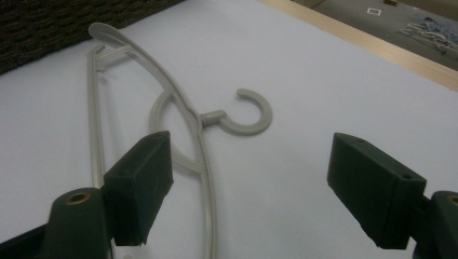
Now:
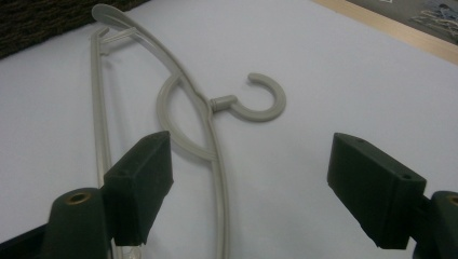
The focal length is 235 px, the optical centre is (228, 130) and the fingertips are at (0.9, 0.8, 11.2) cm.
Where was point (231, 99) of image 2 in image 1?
[220, 114]
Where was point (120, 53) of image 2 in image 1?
[116, 69]
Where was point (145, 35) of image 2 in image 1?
[139, 52]
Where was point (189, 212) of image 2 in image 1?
[179, 222]
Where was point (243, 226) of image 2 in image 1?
[230, 234]
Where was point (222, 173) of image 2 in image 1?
[210, 184]
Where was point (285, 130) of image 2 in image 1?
[272, 142]
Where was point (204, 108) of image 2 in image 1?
[195, 122]
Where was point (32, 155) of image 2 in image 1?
[30, 165]
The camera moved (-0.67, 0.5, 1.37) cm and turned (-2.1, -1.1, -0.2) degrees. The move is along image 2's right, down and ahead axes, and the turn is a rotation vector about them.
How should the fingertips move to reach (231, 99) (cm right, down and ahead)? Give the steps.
In image 1: (220, 114)
Lens distortion: small
With the camera's turn undone = (220, 114) rotated by (2.1, 1.1, 0.2) degrees = (225, 105)
Disparity in x = 225 - 231 = -6 px, too small to triangulate
Estimated depth ~ 23.4 cm
Right of the camera = (x - centre x) * depth / focal length = (231 - 228) * 23.4 / 235 = 0.3 cm
Down from the camera = (y - centre y) * depth / focal length = (99 - 130) * 23.4 / 235 = -3.1 cm
Offset = (right, down, depth) - fingertips = (0.3, -3.1, 23.4) - (0.9, 0.8, 11.2) = (-0.6, -3.9, 12.2) cm
Is that point where the fingertips would close? no
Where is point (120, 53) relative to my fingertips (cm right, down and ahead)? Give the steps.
In image 1: (116, 69)
Lens distortion: small
With the camera's turn undone = (116, 69) rotated by (2.1, 1.1, 0.2) degrees = (121, 60)
Disparity in y = 60 - 53 = 7 px, too small to triangulate
Estimated depth ~ 28.7 cm
Right of the camera = (x - centre x) * depth / focal length = (120 - 228) * 28.7 / 235 = -13.2 cm
Down from the camera = (y - centre y) * depth / focal length = (53 - 130) * 28.7 / 235 = -9.4 cm
Offset = (right, down, depth) - fingertips = (-13.2, -9.4, 28.7) - (0.9, 0.8, 11.2) = (-14.1, -10.2, 17.5) cm
Is that point where the fingertips would close? no
